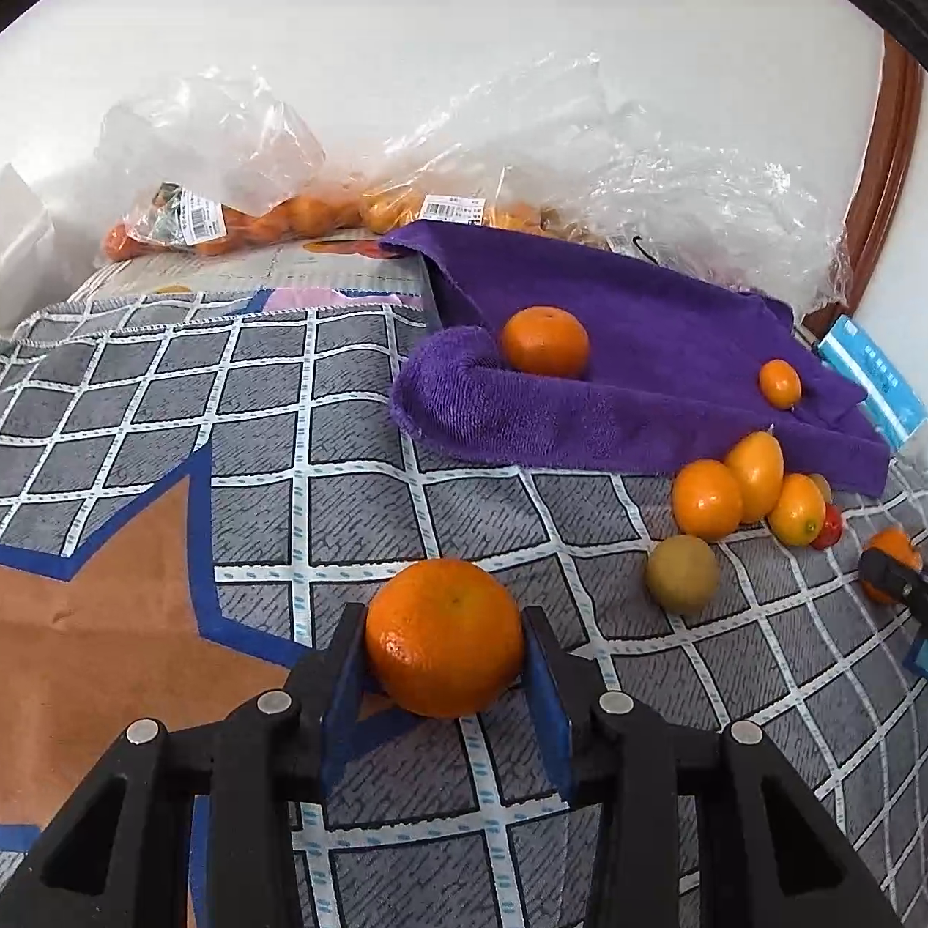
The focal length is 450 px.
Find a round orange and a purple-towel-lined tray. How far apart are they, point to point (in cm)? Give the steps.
Round orange: pixel (444, 637), depth ≈ 9.7 cm
Purple-towel-lined tray: pixel (680, 359), depth ≈ 26.1 cm
Gap in the image plane ≈ 20.2 cm
Depth gap = 26.1 − 9.7 = 16.4 cm
Straight-line distance = √(gap in the image plane² + depth gap²) = √(20.2² + 16.4²) = 26.0 cm
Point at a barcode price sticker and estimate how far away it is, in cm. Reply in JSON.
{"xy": [436, 208], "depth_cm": 32.7}
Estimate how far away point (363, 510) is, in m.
0.14
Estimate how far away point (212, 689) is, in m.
0.10
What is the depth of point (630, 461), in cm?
17.1
